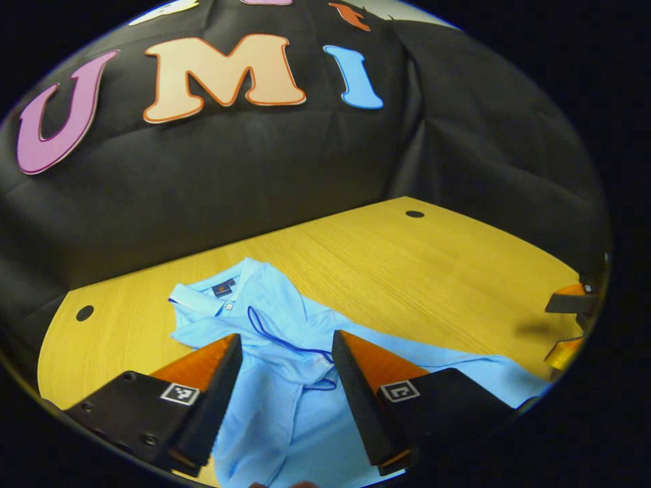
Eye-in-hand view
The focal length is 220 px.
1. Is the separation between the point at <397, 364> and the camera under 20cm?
yes
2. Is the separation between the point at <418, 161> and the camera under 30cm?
no
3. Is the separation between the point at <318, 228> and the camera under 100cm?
yes
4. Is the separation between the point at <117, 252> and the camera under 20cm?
no
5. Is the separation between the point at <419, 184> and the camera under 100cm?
yes
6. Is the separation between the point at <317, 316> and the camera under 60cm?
yes
